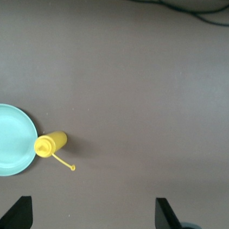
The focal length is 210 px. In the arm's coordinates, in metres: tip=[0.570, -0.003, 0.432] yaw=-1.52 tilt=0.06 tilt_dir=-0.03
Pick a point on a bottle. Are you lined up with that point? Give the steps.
Bottle: at (50, 145)
Where the gripper would land: (103, 138)
Gap right in the image ≈ -0.110 m
Gap up in the image ≈ 0.004 m
Image right, in the arm's axes = (cos(yaw), sin(yaw)) = (cos(-1.52), sin(-1.52)) = (0.051, -0.999)
Image up, in the arm's axes = (-sin(yaw), cos(yaw)) = (0.999, 0.051)
Move = gap right × image right + gap up × image up = -0.110 × (0.051, -0.999) + 0.004 × (0.999, 0.051) = (-0.002, 0.110) m
Goal = tip + move = (0.570, -0.003) + (-0.002, 0.110) = (0.568, 0.107) m
Length of the move = √((-0.002)² + 0.110²) = 0.110 m
Lined up (within 0.02 m)? 0.110 ≥ 0.02, so no
